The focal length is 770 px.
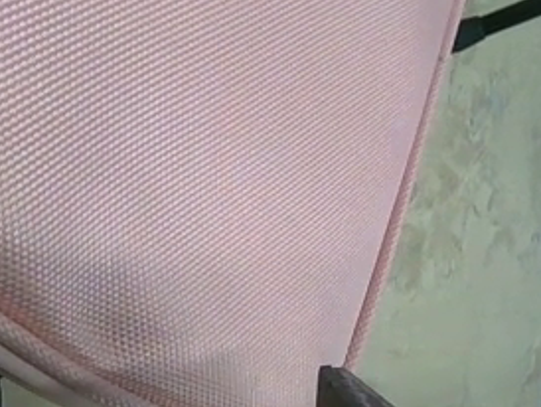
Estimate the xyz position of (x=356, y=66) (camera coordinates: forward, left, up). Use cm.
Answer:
(20.0, -2.1, 3.4)

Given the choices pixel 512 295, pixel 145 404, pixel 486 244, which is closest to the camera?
pixel 145 404

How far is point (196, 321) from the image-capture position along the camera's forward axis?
0.156 meters

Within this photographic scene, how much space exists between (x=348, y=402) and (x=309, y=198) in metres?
0.075

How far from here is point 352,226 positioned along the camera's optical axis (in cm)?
20.7

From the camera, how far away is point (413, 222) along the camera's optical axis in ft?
1.600

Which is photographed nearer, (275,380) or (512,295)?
(275,380)

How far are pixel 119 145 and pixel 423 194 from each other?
38.0cm

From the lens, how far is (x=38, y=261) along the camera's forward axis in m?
0.122

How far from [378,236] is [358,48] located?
52 mm

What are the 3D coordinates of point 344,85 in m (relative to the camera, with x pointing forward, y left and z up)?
(0.196, -0.018, 0.029)

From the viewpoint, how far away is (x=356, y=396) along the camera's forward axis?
0.122 metres

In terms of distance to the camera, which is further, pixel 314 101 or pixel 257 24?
pixel 314 101

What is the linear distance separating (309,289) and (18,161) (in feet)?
0.304

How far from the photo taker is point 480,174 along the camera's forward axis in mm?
576

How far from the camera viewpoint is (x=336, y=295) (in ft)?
0.665

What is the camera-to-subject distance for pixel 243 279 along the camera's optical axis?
0.552ft

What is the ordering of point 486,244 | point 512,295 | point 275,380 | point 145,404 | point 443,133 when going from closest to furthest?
point 145,404
point 275,380
point 443,133
point 486,244
point 512,295

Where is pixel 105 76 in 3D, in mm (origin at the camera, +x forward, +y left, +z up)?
(132, 29, 22)

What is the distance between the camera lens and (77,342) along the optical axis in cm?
13.2

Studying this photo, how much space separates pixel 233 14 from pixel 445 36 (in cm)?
10.6

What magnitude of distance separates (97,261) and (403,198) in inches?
4.78

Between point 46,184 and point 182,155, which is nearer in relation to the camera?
point 46,184
